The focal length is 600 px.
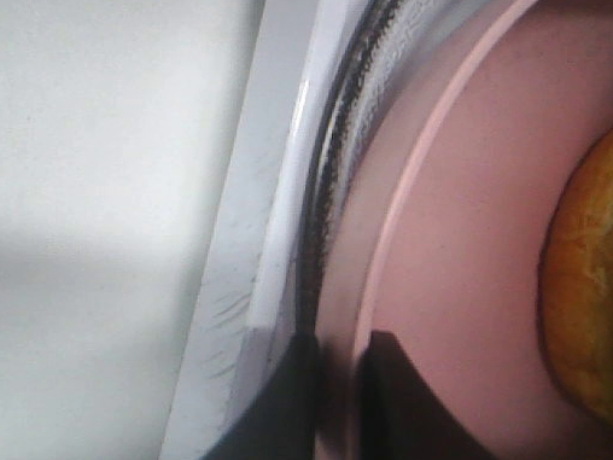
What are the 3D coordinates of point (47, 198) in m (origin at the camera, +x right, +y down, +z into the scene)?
(-0.066, -0.008, 0.158)

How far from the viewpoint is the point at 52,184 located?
0.158 m

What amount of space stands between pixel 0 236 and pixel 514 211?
141 mm

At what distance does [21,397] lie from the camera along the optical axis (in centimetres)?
16.1

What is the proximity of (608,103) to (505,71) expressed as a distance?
0.145 ft

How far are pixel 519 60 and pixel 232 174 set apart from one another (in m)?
0.084

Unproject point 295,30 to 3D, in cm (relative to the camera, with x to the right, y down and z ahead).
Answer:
(-0.3, -4.9, 14.8)

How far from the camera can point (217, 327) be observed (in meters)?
0.153

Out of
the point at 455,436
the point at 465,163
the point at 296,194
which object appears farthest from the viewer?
the point at 465,163

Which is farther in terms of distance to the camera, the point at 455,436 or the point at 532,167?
the point at 532,167

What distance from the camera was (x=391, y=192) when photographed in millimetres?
106

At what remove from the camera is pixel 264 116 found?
15.3 cm

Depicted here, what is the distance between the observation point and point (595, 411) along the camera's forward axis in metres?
0.182

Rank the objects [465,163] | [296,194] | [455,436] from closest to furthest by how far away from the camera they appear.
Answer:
[455,436] → [296,194] → [465,163]

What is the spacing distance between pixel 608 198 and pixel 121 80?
0.461 ft

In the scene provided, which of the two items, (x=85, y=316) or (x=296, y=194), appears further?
(x=85, y=316)

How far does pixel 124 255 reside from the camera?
17.0cm

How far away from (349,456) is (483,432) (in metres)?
0.089

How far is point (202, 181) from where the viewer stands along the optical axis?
17.8 cm

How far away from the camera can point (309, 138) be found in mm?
144

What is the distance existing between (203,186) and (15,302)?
0.188ft

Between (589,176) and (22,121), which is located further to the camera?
(589,176)

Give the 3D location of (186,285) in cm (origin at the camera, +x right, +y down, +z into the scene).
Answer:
(-3.5, 1.6, 18.0)
